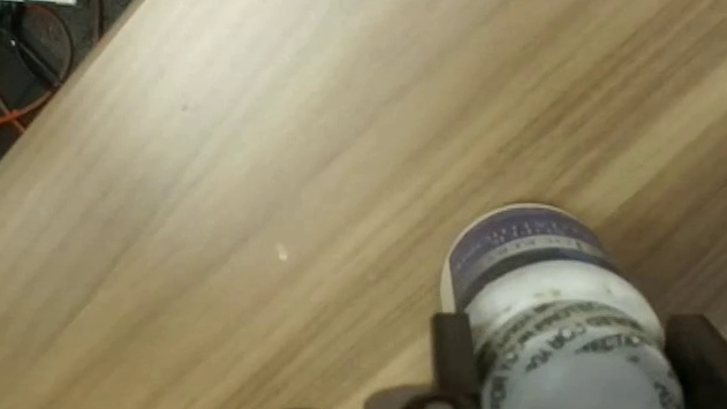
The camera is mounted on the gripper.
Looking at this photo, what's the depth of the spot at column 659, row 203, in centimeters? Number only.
22.1
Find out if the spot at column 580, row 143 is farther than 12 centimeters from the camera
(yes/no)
yes
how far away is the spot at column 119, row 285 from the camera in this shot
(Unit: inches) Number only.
9.7
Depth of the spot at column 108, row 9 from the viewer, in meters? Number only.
1.311
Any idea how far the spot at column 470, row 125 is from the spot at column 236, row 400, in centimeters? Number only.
10.6
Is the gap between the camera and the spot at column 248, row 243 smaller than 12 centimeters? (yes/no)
no
